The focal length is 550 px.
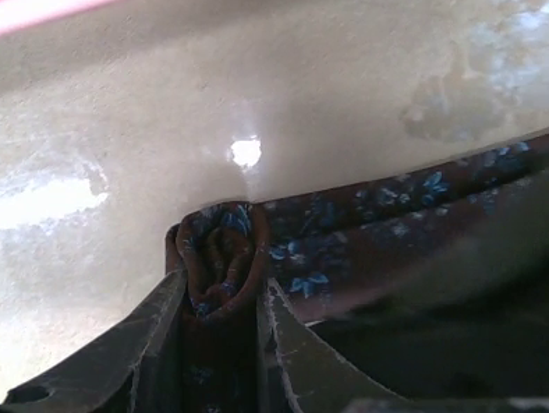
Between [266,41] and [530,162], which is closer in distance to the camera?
[266,41]

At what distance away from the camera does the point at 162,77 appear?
168 mm

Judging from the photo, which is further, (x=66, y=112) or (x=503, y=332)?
(x=66, y=112)

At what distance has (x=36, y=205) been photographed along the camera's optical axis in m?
0.174

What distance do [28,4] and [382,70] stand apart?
0.408ft

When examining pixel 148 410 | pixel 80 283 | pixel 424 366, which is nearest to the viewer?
pixel 148 410

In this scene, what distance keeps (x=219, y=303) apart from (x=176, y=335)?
1.7 centimetres

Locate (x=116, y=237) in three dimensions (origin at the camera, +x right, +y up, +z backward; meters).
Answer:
(-0.054, -0.011, -0.183)

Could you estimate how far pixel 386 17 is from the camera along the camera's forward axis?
174 millimetres

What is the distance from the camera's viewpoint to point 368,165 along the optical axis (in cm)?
19.1

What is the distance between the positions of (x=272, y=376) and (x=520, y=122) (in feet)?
0.502

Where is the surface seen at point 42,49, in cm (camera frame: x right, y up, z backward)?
(-7.0, 4.7, -15.9)

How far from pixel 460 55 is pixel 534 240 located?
0.112 meters

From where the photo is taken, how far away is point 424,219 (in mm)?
186

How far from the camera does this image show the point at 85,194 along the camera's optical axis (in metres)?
0.176

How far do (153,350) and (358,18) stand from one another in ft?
0.414

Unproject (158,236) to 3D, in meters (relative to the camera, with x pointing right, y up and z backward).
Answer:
(-0.040, -0.010, -0.186)

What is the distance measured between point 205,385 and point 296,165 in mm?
88

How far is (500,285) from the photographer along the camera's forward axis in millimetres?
95

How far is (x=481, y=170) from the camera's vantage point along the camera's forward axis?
7.48 inches

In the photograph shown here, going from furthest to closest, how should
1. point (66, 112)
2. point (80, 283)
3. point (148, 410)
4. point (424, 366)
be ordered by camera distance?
point (80, 283) → point (66, 112) → point (424, 366) → point (148, 410)

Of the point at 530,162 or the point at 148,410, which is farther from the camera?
the point at 530,162

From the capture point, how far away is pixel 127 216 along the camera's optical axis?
0.595 ft
